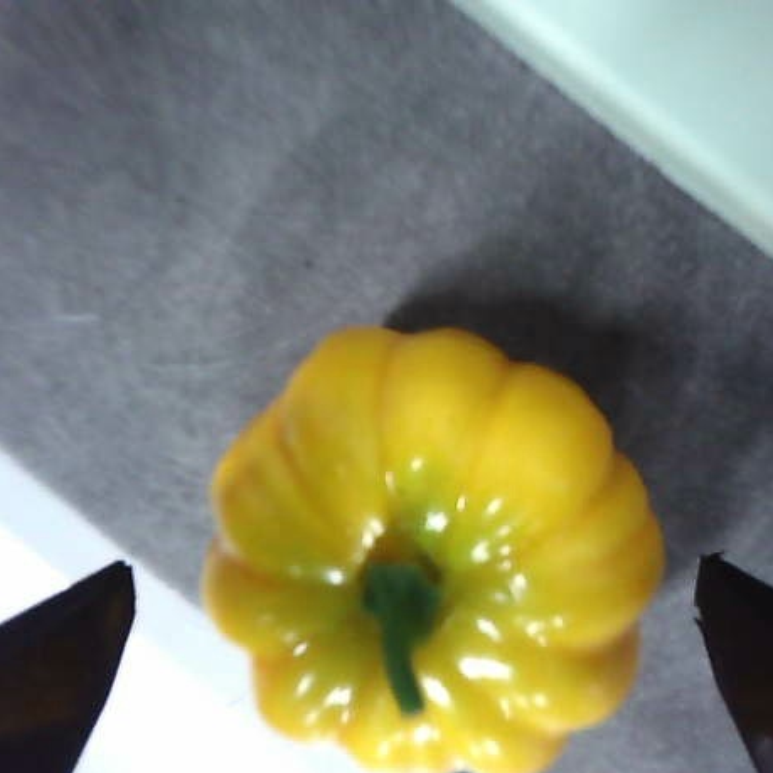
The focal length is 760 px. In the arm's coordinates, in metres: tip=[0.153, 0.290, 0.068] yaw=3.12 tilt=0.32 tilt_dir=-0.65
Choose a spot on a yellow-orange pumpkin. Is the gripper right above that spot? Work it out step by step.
Yellow-orange pumpkin: pixel (437, 558)
Going straight down, the gripper lands at: (420, 584)
Offset right in the image ≈ 0.004 m
Offset up in the image ≈ 0.006 m
Image right, in the arm's axes = (cos(yaw), sin(yaw)) = (cos(3.12), sin(3.12)) = (-1.000, 0.022)
Image up, in the arm's axes = (-sin(yaw), cos(yaw)) = (-0.022, -1.000)
Move = offset right × image right + offset up × image up = 0.004 × (-1.000, 0.022) + 0.006 × (-0.022, -1.000) = (-0.004, -0.006) m
Goal = tip + move = (0.153, 0.290) + (-0.004, -0.006) = (0.149, 0.284) m
Distance to move = √((-0.004)² + (-0.006)²) = 0.007 m
Lined up (within 0.02 m)? 0.007 < 0.02, so yes
